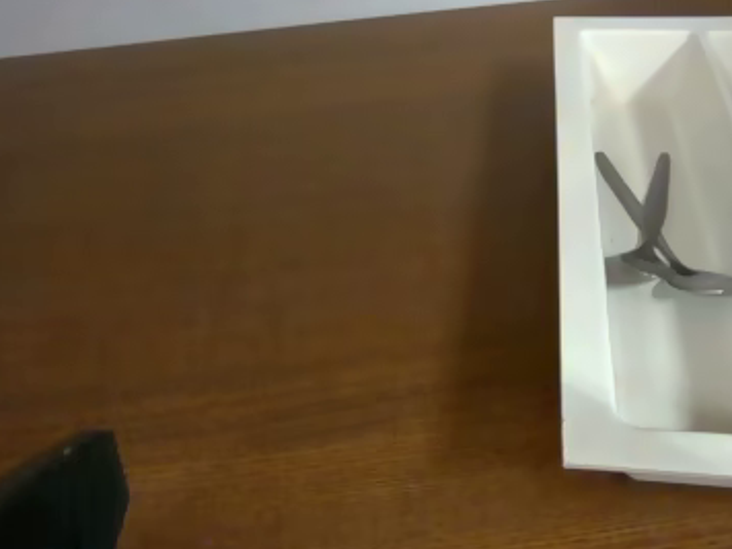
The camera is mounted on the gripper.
Query: How far is the tray at [689, 358] laterally from where the fingertips are? [cm] Round it.
Result: right 11
Query: What is the depth gap between the gripper fingertips and the tray at [689, 358], along the approach direction only? [cm] Round it. Just the number.
Result: 17
